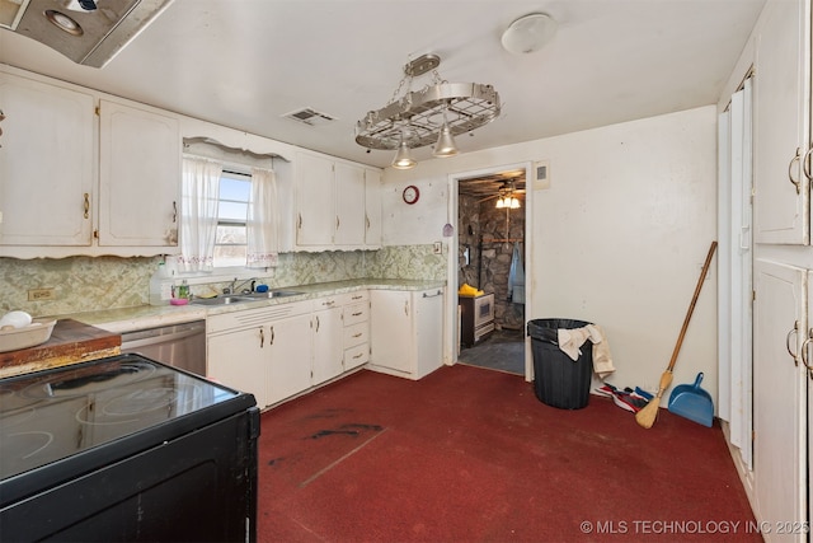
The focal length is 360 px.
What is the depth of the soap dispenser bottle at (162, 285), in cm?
274.8
